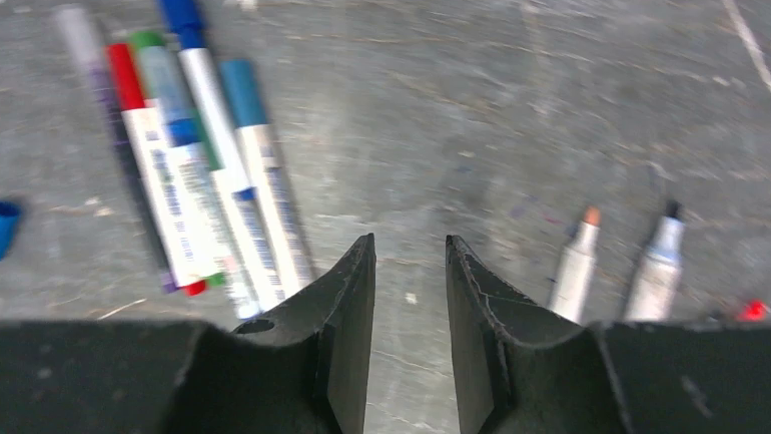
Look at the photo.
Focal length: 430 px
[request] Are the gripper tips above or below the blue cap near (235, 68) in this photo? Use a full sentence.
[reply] In the photo, the gripper tips are below the blue cap near (235, 68).
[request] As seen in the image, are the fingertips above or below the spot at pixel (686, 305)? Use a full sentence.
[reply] In the image, the fingertips are above the spot at pixel (686, 305).
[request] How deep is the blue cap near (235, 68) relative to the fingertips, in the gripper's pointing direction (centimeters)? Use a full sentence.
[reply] For the fingertips to be even with the blue cap near (235, 68), the arm must advance 8.6 centimeters.
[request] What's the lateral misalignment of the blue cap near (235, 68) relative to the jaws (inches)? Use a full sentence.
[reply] Laterally, the blue cap near (235, 68) lies away from the gripper tips by 3.1 inches left.
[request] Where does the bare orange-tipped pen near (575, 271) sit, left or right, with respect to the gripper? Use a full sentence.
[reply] The bare orange-tipped pen near (575, 271) is positioned to the gripper's right.
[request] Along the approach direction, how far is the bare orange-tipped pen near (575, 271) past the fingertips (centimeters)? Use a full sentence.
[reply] In the gripper's forward direction, the gap from the tips to the bare orange-tipped pen near (575, 271) measures 1.9 centimeters.
